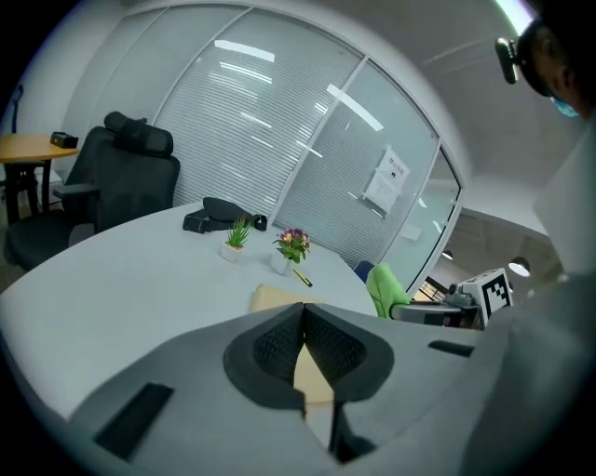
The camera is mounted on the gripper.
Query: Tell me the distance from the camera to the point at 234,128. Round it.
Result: 68cm
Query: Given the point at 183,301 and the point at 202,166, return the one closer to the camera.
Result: The point at 183,301
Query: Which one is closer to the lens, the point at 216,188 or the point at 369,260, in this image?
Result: The point at 216,188
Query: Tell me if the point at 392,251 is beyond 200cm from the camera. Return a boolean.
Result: False
